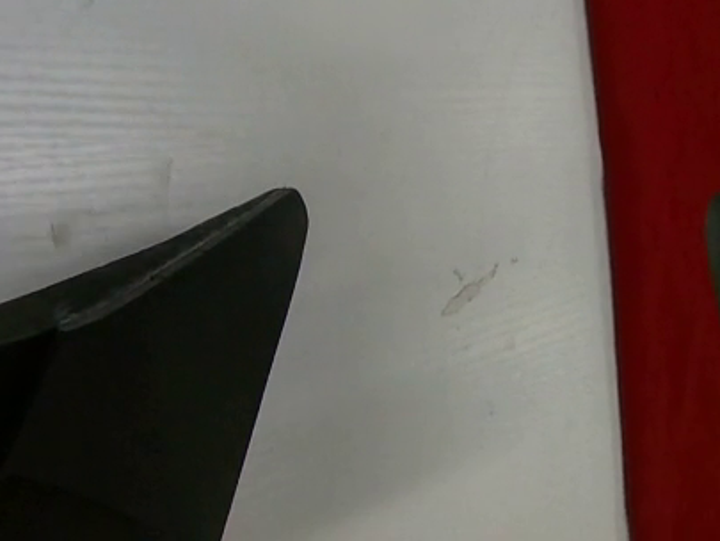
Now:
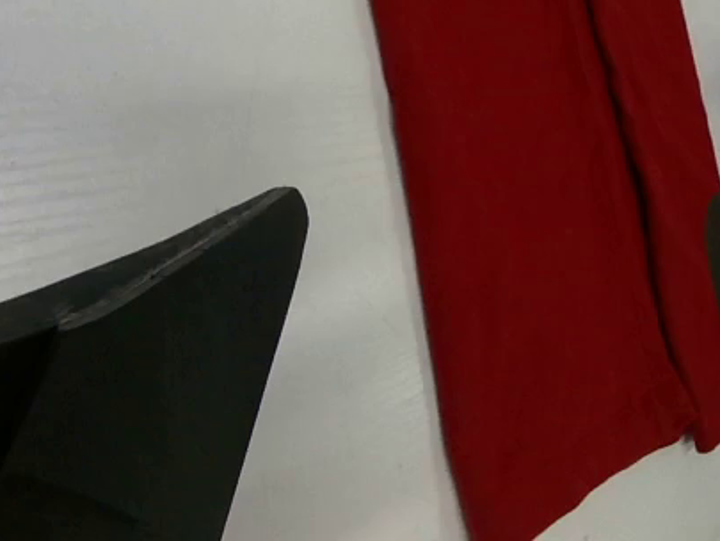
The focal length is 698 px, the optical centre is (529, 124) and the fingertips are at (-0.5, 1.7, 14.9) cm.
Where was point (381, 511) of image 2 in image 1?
out of view
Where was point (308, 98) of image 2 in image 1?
[535, 161]
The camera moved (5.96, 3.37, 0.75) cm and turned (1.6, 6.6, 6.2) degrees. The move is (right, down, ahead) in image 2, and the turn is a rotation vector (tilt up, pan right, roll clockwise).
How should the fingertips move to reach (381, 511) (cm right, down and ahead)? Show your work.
Match in image 1: out of view, so can't triangulate
Depth by eye ≈ 25.9 cm
Right of the camera ≈ -5.6 cm
Down from the camera ≈ 14.5 cm
From the fingertips = (right, down, depth) - fingertips = (-5.6, 14.5, 25.9) - (-0.5, 1.7, 14.9) = (-5.1, 12.8, 11.0) cm
Between the fingers? no
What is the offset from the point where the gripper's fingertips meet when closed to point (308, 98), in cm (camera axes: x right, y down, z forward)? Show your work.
Match in image 1: (535, 161)
Lens distortion: small
With the camera's turn undone = (535, 161) rotated by (-1.6, -6.6, -6.2) degrees = (459, 184)
Parallax in x = 459 - 308 = 151 px
Pixels from centre = 459 - 529 = -70 px
Depth = (focal length × move right - pixels from centre × move ahead) / parallax = (698 × 5.96 - (-70) × 0.75) / 151 = (4160.08 - (-52.5)) / 151 = 4212.58 / 151 = 27.9 cm
Right of the camera = (x - centre x) × depth / focal length = (308 - 529) × 27.9 / 698 = -8.8 cm
Down from the camera = (y - centre y) × depth / focal length = (98 - 124) × 27.9 / 698 = -1.0 cm
From the fingertips = (right, down, depth) - fingertips = (-8.8, -1.0, 27.9) - (-0.5, 1.7, 14.9) = (-8.3, -2.7, 13.0) cm
Between the fingers? no
